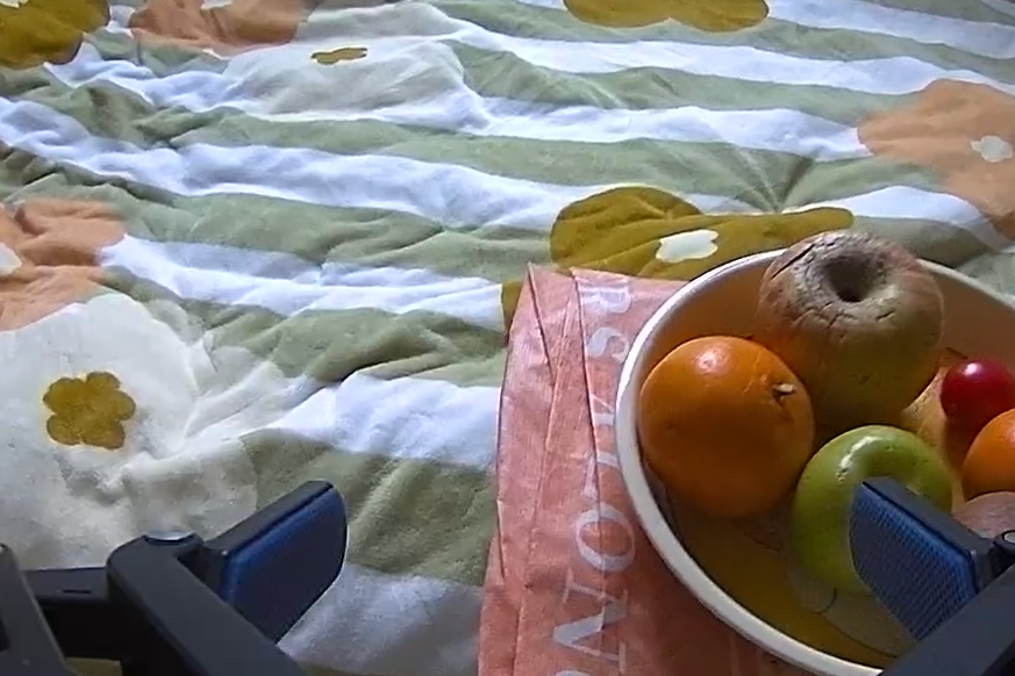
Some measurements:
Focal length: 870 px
Were the small orange fruit seen at x=721, y=418 exchanged with an item placed at the very middle of the picture, in which direction, right or left, would the small orange fruit seen at x=721, y=418 be carried?
Options: left | right
Answer:
left
Is a leftward move in the image the correct choice for getting from the red tomato seen at x=973, y=392 to the small orange fruit seen at x=721, y=418?
Options: no | yes
Answer:
yes
